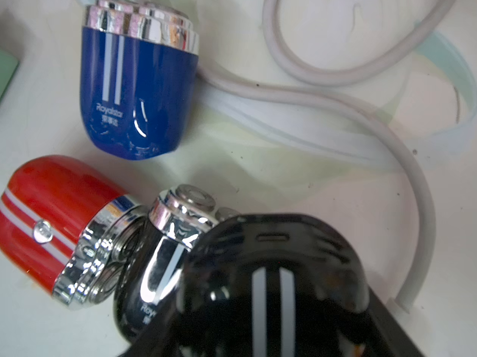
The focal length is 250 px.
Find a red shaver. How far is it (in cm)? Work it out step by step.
Location: (52, 212)
Opposite edges: (4, 191), (124, 263)
Span in pixels = √((124 - 4)² + (263 - 191)²) = 140 px
Physical span ≈ 7.0 cm
Distance from the camera = focal length × physical span / span in pixels = 250 × 7.0 / 140 = 12.5 cm
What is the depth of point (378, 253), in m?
0.138
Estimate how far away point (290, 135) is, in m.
0.146
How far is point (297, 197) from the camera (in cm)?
14.4
